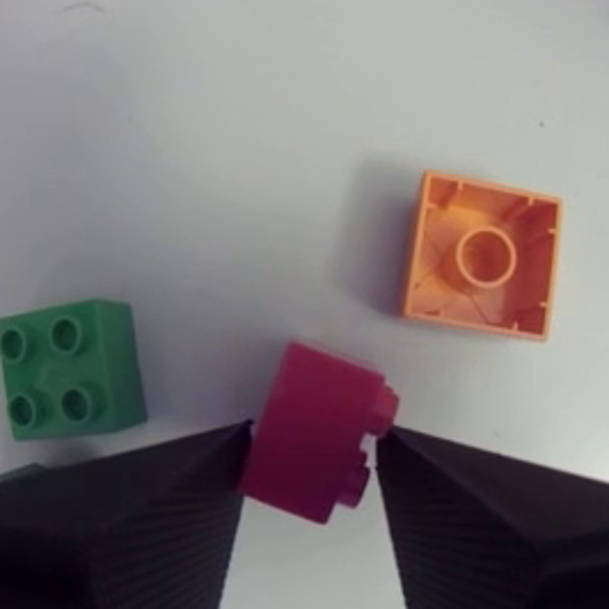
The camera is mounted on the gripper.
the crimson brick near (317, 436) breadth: 2 cm.
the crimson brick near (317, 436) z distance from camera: 10 cm.
